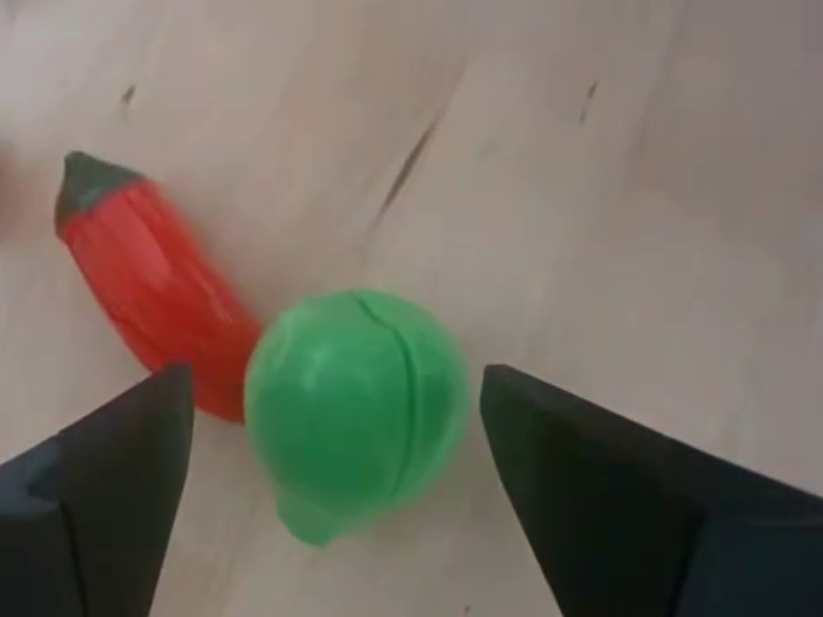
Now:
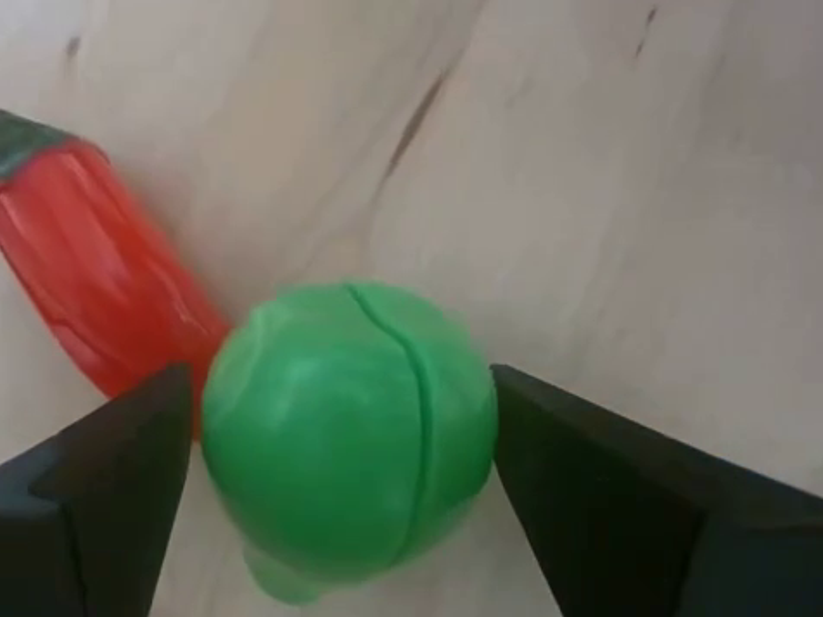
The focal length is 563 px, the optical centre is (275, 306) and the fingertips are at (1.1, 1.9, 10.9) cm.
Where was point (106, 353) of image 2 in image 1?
[159, 345]
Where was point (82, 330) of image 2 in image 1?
[140, 327]
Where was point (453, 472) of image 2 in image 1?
[433, 428]
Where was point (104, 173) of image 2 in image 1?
[162, 205]
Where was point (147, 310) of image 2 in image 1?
[193, 312]
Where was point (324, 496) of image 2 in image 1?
[337, 451]
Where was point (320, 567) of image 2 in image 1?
[332, 506]
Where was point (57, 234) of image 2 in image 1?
[123, 253]
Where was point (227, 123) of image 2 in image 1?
[256, 159]
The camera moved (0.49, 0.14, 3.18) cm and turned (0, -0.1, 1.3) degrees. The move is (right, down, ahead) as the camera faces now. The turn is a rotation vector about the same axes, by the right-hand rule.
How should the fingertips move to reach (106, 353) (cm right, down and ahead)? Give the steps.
In image 1: (159, 345)
Lens distortion: small
Corrected for the turn = (159, 345) rotated by (0, 0.1, -1.3) degrees = (161, 348)
Disparity in x = 161 - 106 = 55 px
Pixels from centre = 161 - 275 = -114 px
Depth = (focal length * move right - pixels from centre * move ahead) / disparity = (563 * 0.49 - (-114) * 3.18) / 55 = (275.87 - (-362.52)) / 55 = 638.39 / 55 = 11.6 cm
Right of the camera = (x - centre x) * depth / focal length = (106 - 275) * 11.6 / 563 = -3.5 cm
Down from the camera = (y - centre y) * depth / focal length = (353 - 306) * 11.6 / 563 = 1.0 cm
From the fingertips = (right, down, depth) - fingertips = (-3.5, 1.0, 11.6) - (1.1, 1.9, 10.9) = (-4.6, -0.9, 0.7) cm
Would the fingertips close on that exact spot? maybe
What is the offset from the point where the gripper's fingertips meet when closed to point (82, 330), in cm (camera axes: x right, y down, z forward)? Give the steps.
In image 1: (140, 327)
Lens distortion: small
Corrected for the turn = (140, 327) rotated by (0, 0.1, -1.3) degrees = (142, 330)
Disparity in x = 142 - 82 = 60 px
Pixels from centre = 142 - 275 = -133 px
Depth = (focal length * move right - pixels from centre * move ahead) / disparity = (563 * 0.49 - (-133) * 3.18) / 60 = (275.87 - (-422.94)) / 60 = 698.81 / 60 = 11.6 cm
Right of the camera = (x - centre x) * depth / focal length = (82 - 275) * 11.6 / 563 = -4.0 cm
Down from the camera = (y - centre y) * depth / focal length = (330 - 306) * 11.6 / 563 = 0.5 cm
From the fingertips = (right, down, depth) - fingertips = (-4.0, 0.5, 11.6) - (1.1, 1.9, 10.9) = (-5.1, -1.4, 0.7) cm
Would the fingertips close on that exact spot? no
